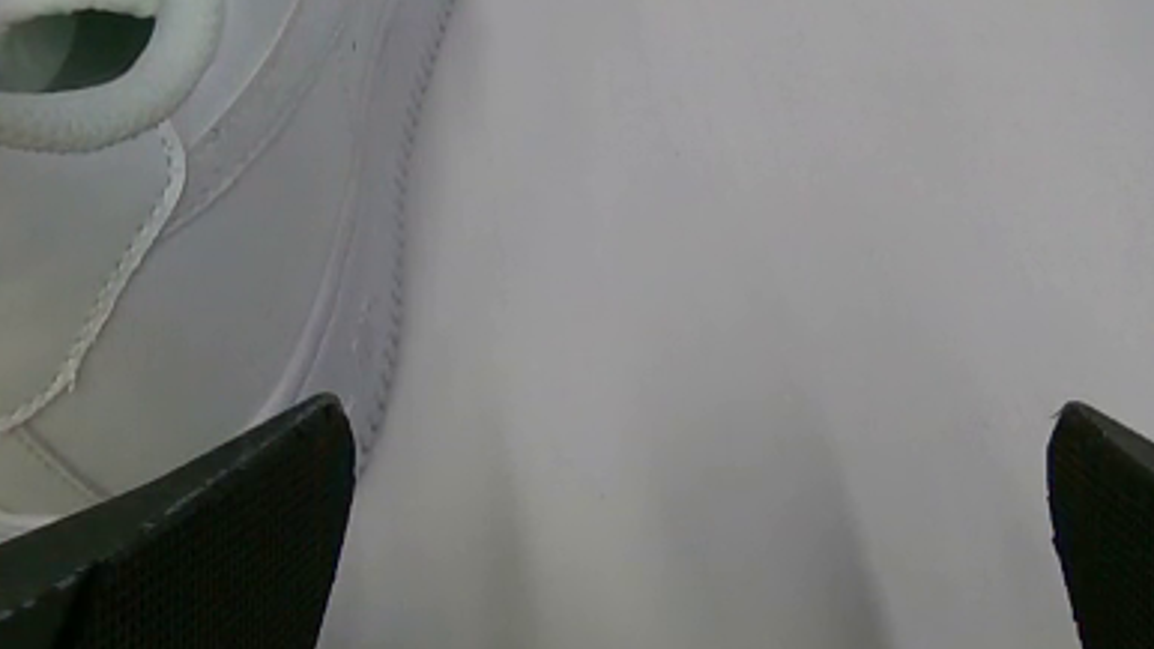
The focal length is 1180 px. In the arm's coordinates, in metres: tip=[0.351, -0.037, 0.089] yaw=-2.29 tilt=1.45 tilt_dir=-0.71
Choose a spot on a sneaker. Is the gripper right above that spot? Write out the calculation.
Sneaker: pixel (88, 112)
Where the gripper would land: (712, 612)
Gap right in the image ≈ -0.076 m
Gap up in the image ≈ 0.033 m
Image right, in the arm's axes = (cos(yaw), sin(yaw)) = (cos(-2.29), sin(-2.29)) = (-0.659, -0.752)
Image up, in the arm's axes = (-sin(yaw), cos(yaw)) = (0.752, -0.659)
Move = gap right × image right + gap up × image up = -0.076 × (-0.659, -0.752) + 0.033 × (0.752, -0.659) = (0.075, 0.035) m
New position = tip + move = (0.351, -0.037) + (0.075, 0.035) = (0.426, -0.002) m
Length of the move = √(0.075² + 0.035²) = 0.083 m
Lined up (within 0.02 m)? 0.083 ≥ 0.02, so no
